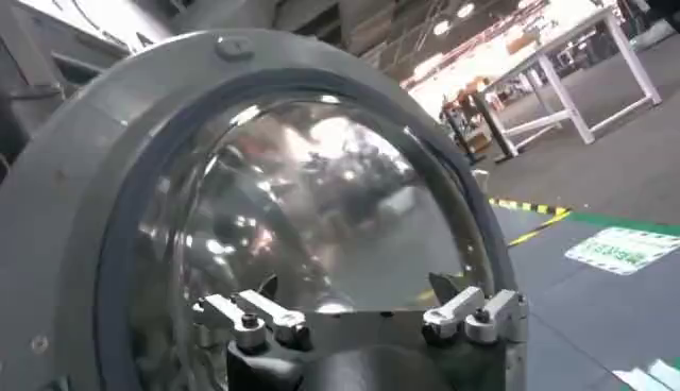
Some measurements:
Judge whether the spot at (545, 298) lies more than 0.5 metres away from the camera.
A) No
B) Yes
B

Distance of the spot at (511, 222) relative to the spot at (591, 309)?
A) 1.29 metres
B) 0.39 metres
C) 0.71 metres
A

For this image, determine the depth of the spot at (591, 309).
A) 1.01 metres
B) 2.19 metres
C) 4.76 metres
A

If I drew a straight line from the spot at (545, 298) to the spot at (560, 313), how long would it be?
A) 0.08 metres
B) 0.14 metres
B

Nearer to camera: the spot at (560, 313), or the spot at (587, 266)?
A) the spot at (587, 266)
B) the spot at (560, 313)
B

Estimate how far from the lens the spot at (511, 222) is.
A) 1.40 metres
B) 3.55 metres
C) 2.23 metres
C

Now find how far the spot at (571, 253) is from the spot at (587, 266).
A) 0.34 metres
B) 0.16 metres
B

